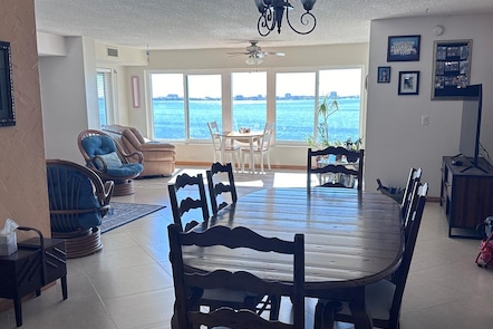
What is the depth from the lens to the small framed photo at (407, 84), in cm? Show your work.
Opposite edges: (408, 71), (408, 95)
Physical size parallel to the image plane ~ 30.7 cm
Size in the image = 95 - 71 = 24 px
Focal length ~ 480 px
Distance from the camera = focal length * physical size / size in the image = 480 * 30.7 / 24 = 614.0 cm
